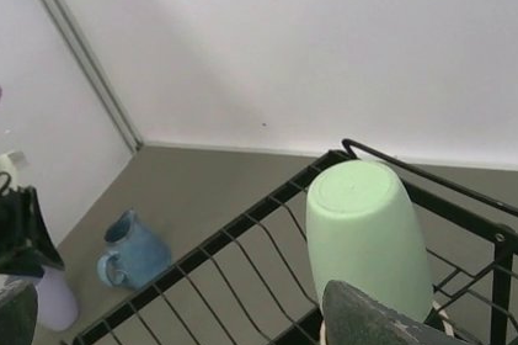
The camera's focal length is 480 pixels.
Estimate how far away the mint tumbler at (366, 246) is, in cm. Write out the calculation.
Physical span ≈ 6.7 cm
Endpoints: (310, 262), (420, 231)
Span in the image = √((420 - 310)² + (262 - 231)²) = 114 px
Depth = focal length × physical span / span in the image = 480 × 6.7 / 114 = 28.2 cm
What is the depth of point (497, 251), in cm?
30.5
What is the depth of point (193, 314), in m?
0.656
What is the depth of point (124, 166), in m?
1.068
